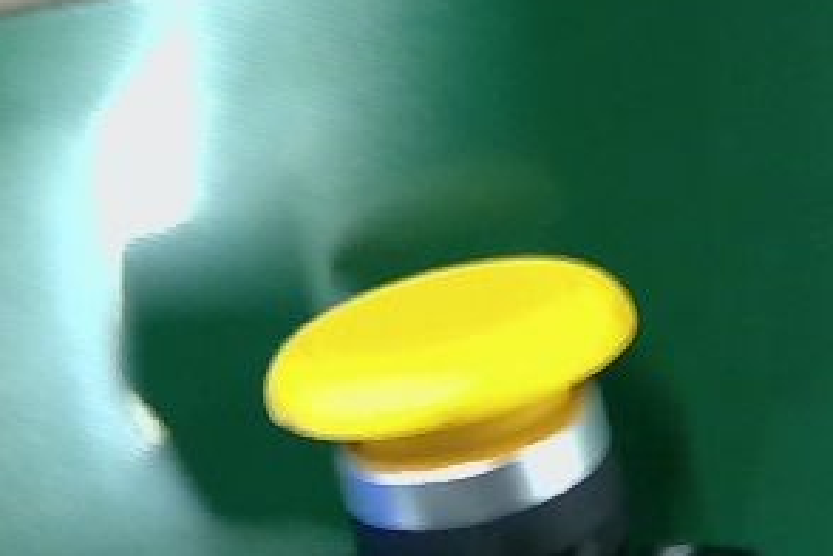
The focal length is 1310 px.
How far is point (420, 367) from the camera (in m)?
0.137
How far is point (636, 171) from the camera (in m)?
0.164
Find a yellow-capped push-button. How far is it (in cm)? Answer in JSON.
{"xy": [457, 364], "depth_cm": 13.7}
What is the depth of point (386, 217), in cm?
16.4
